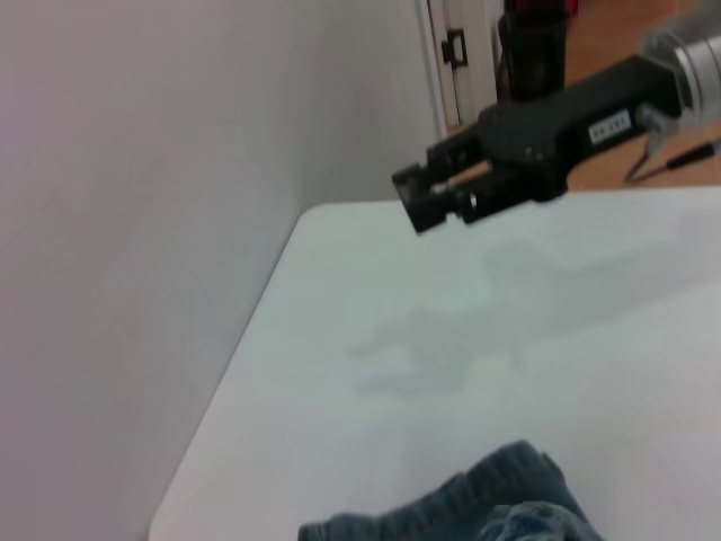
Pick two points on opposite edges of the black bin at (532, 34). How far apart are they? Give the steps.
Physical size ≈ 17.8 cm
Edge pixels: (505, 56), (564, 54)
Size in the image = √((564 - 505)² + (56 - 54)²) = 59 px
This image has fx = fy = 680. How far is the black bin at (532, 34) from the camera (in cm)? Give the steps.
Distance from the camera = focal length × physical size / size in the image = 680 × 17.8 / 59 = 205.2 cm
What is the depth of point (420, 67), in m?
1.26
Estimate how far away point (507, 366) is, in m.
0.52
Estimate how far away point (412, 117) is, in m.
1.21
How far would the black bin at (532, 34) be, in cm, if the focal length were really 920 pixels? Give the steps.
Distance from the camera = focal length × physical size / size in the image = 920 × 17.8 / 59 = 277.6 cm
